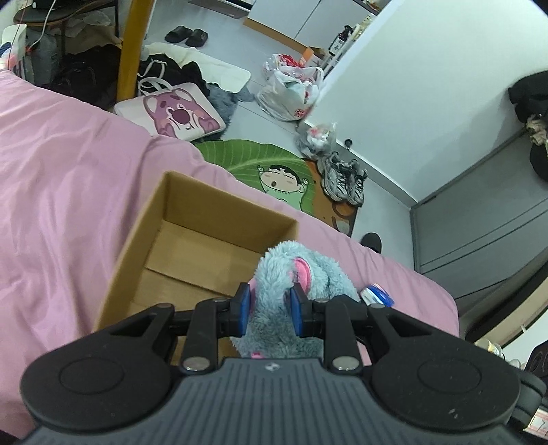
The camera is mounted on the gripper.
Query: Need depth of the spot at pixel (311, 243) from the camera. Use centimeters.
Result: ~38.6 centimeters
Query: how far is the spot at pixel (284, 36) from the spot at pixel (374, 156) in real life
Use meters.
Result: ~1.413 meters
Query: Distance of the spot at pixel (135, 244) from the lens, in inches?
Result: ~8.0 inches
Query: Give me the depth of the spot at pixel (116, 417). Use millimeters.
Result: ~36 millimeters
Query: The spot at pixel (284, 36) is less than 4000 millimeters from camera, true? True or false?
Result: true
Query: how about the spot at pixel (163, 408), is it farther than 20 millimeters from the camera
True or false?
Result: true
